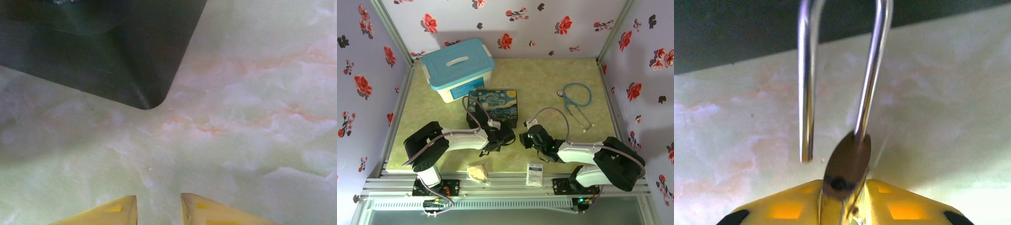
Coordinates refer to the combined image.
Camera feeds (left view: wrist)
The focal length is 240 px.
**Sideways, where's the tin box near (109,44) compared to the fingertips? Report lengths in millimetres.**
Probably 18 mm to the left.

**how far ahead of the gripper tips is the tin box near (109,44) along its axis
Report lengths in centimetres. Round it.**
Close to 2 cm.

